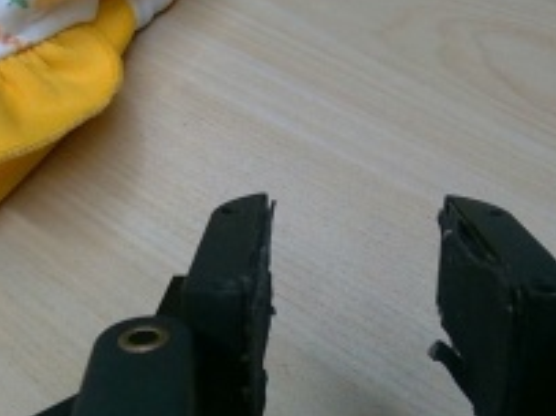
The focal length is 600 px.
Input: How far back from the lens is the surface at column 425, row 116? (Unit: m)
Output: 0.175 metres
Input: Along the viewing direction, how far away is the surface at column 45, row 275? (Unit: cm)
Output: 15.3 centimetres
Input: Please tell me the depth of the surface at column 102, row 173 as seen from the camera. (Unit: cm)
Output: 17.0 centimetres
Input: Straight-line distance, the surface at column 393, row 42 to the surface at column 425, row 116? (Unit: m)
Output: 0.034 metres
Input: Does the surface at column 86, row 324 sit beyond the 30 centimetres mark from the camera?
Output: No
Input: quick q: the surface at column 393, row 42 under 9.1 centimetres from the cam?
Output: No
